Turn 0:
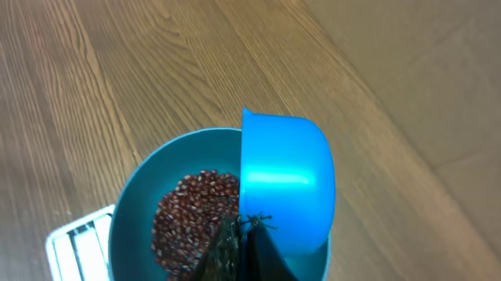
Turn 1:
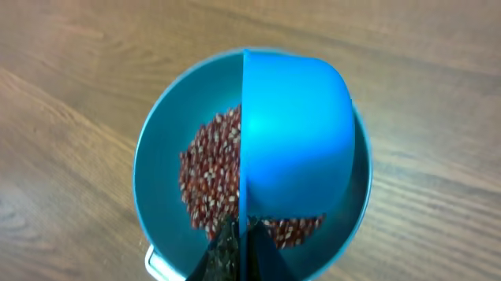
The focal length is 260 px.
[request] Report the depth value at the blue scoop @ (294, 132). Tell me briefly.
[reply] 3.8 inches or so.
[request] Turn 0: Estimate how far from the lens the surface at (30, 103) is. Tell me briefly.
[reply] Depth: 11.8 inches.
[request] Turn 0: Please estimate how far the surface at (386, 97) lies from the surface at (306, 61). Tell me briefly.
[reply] approx 5.7 inches
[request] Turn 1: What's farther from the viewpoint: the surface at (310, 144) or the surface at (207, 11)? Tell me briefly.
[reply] The surface at (207, 11) is deeper.
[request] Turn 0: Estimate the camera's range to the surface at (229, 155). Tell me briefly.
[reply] Roughly 10.0 inches from the viewpoint.
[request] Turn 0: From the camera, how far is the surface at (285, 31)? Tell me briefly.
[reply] Depth: 17.5 inches.
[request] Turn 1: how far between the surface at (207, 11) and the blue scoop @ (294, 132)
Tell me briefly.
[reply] Roughly 12.2 inches.
